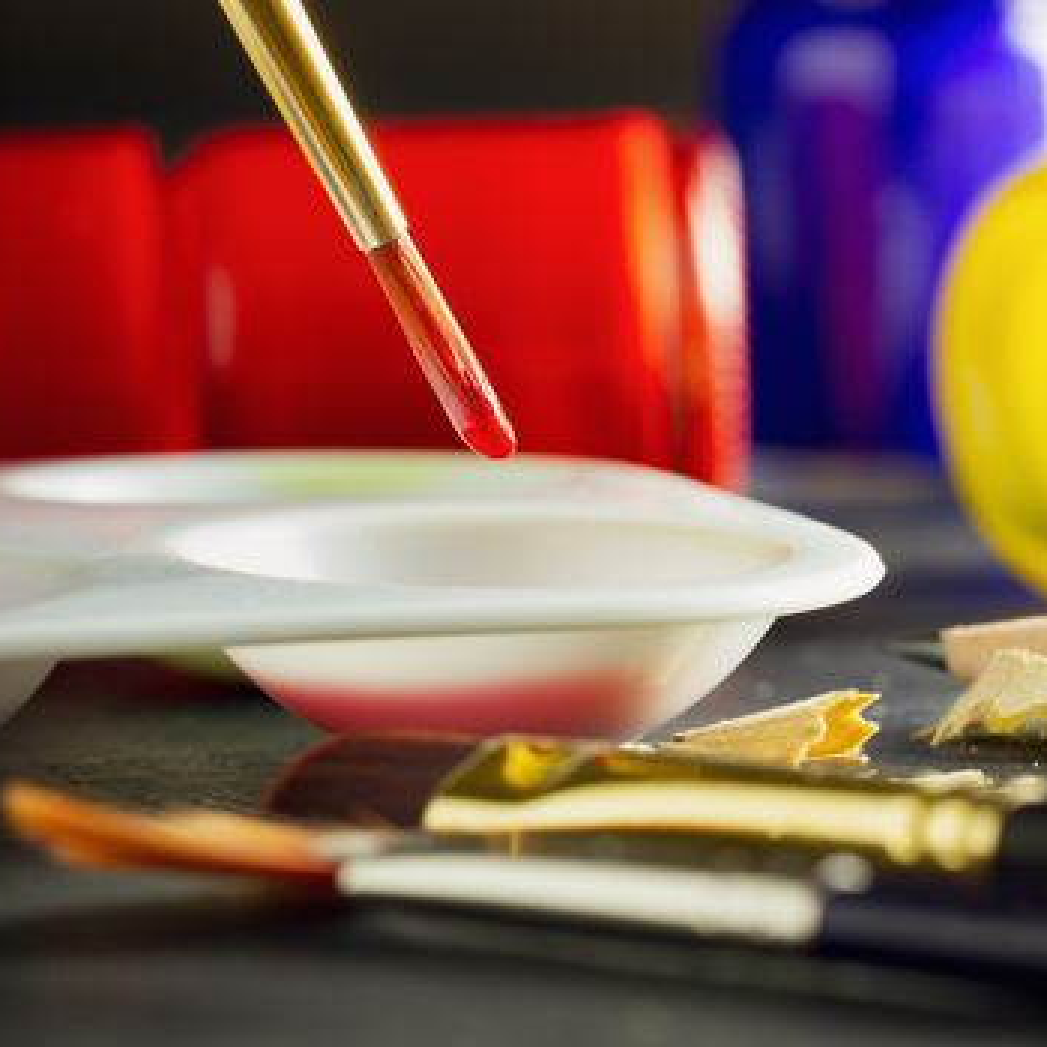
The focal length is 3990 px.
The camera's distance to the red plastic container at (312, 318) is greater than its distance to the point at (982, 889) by 140 millimeters.
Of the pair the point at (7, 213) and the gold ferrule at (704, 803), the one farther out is the point at (7, 213).
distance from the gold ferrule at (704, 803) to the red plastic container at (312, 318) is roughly 138 millimeters
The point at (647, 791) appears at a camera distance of 245 millimeters.
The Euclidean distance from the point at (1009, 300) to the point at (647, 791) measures 120 millimeters.
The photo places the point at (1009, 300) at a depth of 355 millimeters.
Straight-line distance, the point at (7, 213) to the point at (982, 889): 173 millimeters.
